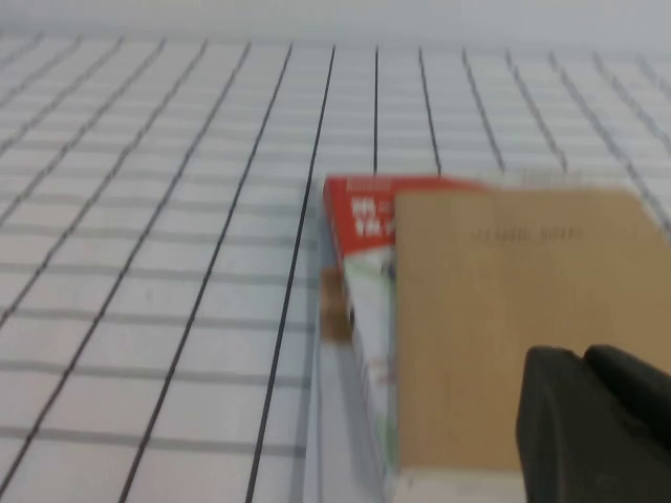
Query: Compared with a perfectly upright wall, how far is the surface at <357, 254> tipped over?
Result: 89 deg
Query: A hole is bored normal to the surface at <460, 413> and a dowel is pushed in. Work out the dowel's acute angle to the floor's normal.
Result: 3 deg
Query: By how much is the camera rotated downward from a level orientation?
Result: 35 deg
